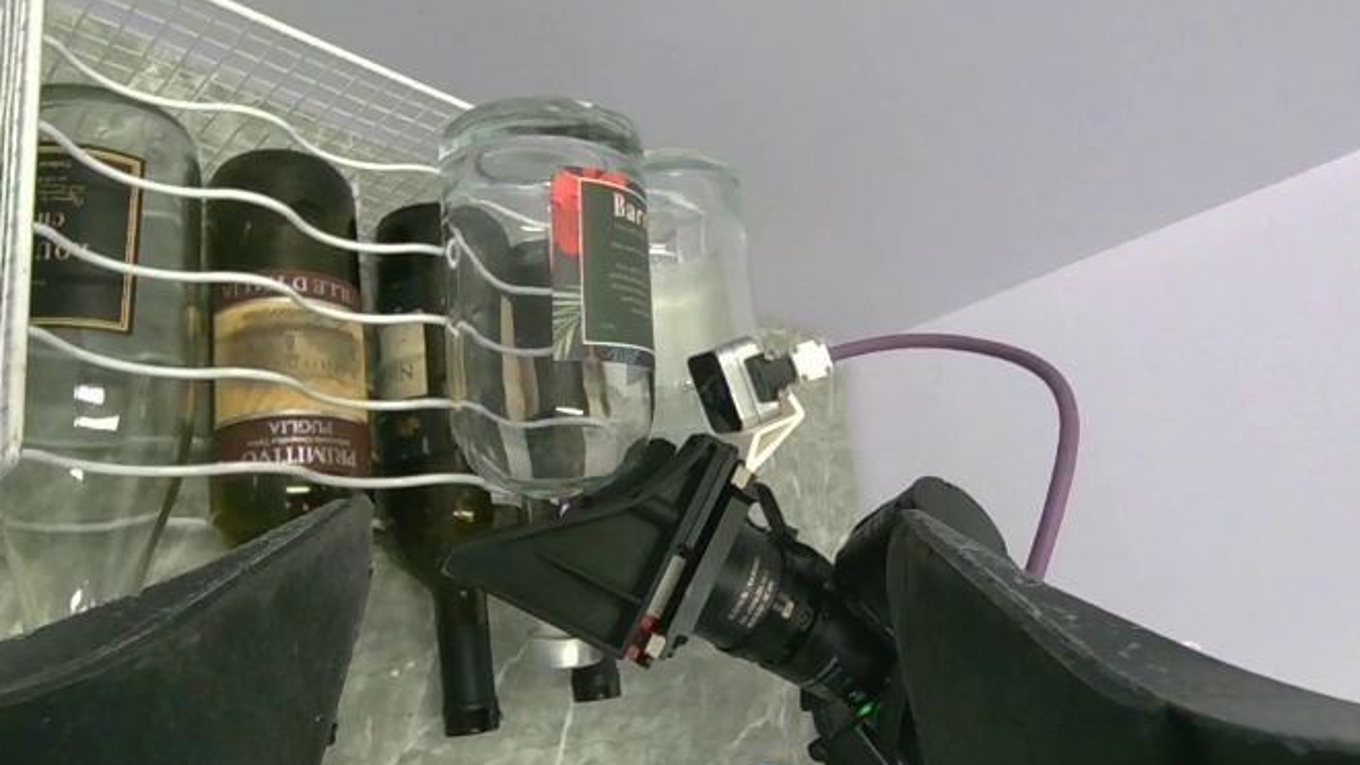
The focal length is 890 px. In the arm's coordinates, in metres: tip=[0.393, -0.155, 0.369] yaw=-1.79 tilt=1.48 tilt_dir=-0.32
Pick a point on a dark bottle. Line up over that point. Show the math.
Dark bottle: pixel (437, 514)
Going straight down, the gripper lands at: (15, 761)
Error right in the picture ~ 0.131 m
Error up in the picture ~ 0.134 m
Picture right, in the arm's axes = (cos(yaw), sin(yaw)) = (cos(-1.79), sin(-1.79)) = (-0.217, -0.976)
Picture up, in the arm's axes = (-sin(yaw), cos(yaw)) = (0.976, -0.217)
Move = error right * picture right + error up * picture up = 0.131 * (-0.217, -0.976) + 0.134 * (0.976, -0.217) = (0.102, -0.157) m
Target = tip + move = (0.393, -0.155) + (0.102, -0.157) = (0.495, -0.312) m
Distance to move = sqrt(0.102**2 + (-0.157)**2) = 0.187 m
Lined up before the move (within 0.02 m)? 0.187 >= 0.02, so no
